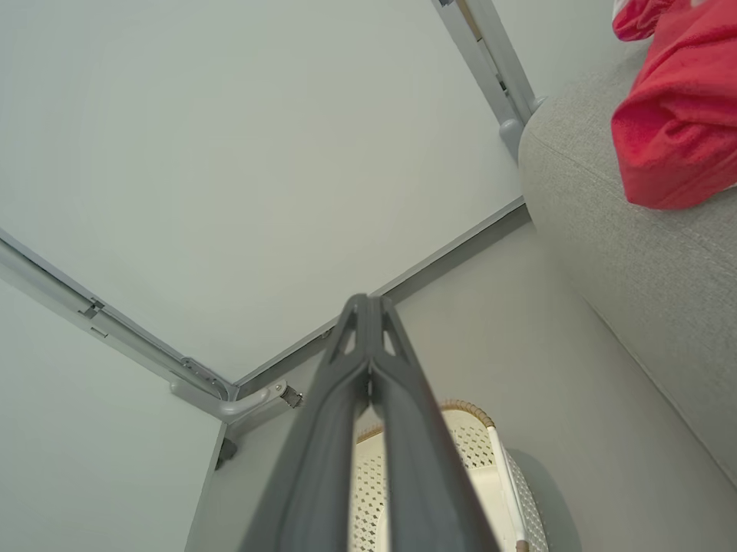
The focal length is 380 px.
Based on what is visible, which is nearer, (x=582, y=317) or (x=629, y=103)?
(x=629, y=103)

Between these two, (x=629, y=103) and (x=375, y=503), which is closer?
(x=629, y=103)

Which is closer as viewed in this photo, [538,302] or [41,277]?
[538,302]

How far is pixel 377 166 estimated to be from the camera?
75.9 cm

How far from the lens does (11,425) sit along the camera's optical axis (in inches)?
23.18

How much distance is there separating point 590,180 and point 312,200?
55.5 cm

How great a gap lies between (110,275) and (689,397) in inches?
40.56

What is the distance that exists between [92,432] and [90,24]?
2.409 ft

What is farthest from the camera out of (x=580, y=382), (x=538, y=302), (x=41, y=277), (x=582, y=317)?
(x=41, y=277)

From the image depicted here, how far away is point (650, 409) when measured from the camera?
1.543 feet

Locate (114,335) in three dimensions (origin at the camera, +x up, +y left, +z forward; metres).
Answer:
(-0.139, 0.588, 0.839)

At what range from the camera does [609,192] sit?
31.2 centimetres

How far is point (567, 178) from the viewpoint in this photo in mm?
370

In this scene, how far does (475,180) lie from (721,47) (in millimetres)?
603

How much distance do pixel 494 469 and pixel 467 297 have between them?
377 millimetres

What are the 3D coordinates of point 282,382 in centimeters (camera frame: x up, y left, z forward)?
(-26.7, 21.2, 92.2)

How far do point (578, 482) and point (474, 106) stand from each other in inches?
24.70

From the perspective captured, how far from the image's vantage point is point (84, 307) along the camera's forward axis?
0.84m

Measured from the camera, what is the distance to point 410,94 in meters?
0.69

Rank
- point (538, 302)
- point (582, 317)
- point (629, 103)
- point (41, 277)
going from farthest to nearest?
point (41, 277), point (538, 302), point (582, 317), point (629, 103)

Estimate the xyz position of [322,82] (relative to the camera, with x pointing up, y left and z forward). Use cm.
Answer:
(34.9, 8.4, 67.0)

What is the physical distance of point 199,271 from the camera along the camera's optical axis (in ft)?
2.84

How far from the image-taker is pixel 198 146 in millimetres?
713
